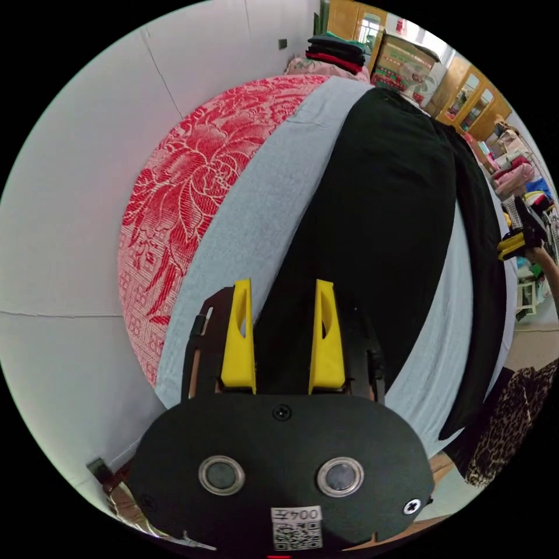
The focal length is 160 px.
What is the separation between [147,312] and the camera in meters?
0.192

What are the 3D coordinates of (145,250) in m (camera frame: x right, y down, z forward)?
(-0.210, -0.053, 0.202)

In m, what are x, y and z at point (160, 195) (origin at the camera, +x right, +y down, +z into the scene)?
(-0.204, -0.150, 0.210)

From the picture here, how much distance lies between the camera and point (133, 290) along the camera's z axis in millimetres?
196

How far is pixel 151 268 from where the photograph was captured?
198 millimetres

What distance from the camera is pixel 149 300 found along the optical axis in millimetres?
193

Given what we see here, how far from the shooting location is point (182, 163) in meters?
0.215

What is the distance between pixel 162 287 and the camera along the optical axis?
194 millimetres

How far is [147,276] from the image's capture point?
0.197 meters

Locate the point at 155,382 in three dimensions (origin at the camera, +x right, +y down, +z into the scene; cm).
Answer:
(-19.0, 14.8, 17.8)

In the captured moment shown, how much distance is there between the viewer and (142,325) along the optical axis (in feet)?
0.623

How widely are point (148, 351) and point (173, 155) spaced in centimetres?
35.3

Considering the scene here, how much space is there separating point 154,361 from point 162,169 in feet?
1.102

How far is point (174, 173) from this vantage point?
0.700 ft
